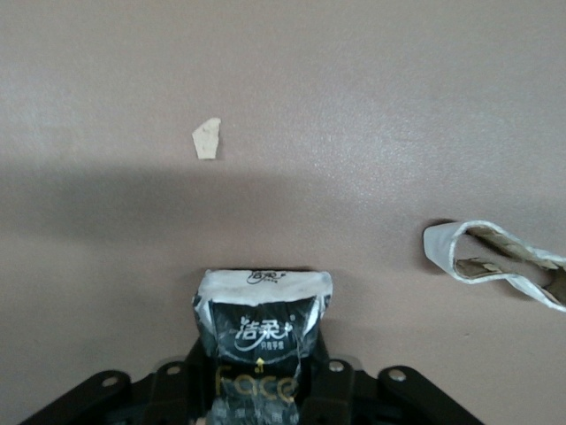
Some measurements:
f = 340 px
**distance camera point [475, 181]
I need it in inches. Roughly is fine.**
6 inches

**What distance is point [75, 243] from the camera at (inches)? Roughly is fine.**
6 inches

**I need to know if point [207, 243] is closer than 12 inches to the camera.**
Yes

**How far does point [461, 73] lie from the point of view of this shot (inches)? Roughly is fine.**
6 inches

